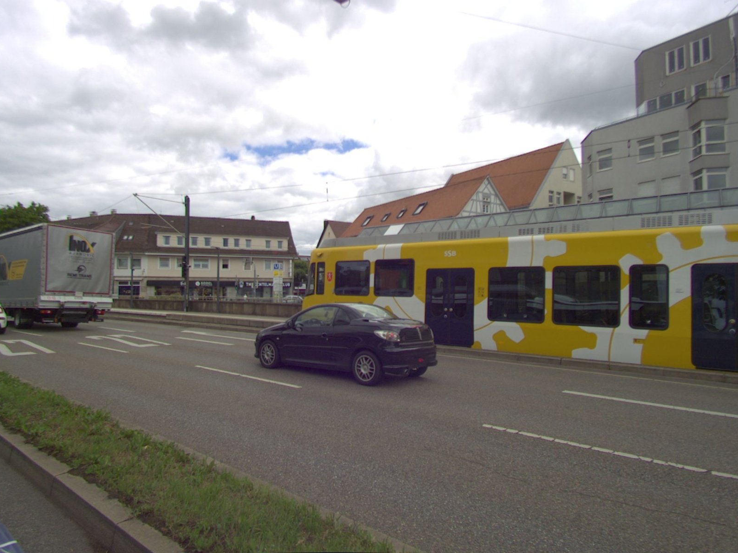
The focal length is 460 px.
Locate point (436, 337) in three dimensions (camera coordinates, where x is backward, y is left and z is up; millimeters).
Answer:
(-7025, -1002, -893)

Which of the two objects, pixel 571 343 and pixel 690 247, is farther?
pixel 571 343

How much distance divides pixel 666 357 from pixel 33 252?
770 inches

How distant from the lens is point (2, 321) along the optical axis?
13302 mm

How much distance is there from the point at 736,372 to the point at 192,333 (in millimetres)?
16068

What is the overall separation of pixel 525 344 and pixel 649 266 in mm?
3362

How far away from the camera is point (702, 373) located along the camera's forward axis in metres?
9.83

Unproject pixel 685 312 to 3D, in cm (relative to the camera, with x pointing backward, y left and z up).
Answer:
(-1067, -692, -76)

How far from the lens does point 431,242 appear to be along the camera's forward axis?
563 inches

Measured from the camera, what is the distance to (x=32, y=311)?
15572mm

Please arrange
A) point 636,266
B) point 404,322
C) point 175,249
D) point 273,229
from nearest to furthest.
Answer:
point 404,322 < point 636,266 < point 175,249 < point 273,229

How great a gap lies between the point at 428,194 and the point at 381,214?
6.41 meters

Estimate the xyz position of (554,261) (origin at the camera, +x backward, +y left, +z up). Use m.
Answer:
(-12.25, -4.76, 0.38)

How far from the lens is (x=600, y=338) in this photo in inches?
455

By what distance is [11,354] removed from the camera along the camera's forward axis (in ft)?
32.6

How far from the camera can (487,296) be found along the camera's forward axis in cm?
1318

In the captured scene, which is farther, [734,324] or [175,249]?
[175,249]

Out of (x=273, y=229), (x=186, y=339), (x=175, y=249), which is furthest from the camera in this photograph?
(x=273, y=229)

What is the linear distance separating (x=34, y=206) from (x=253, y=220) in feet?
93.6

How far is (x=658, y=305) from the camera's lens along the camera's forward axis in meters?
10.9

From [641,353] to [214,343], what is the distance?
11313mm

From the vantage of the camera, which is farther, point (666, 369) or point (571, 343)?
point (571, 343)

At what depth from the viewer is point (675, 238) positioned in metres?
10.8
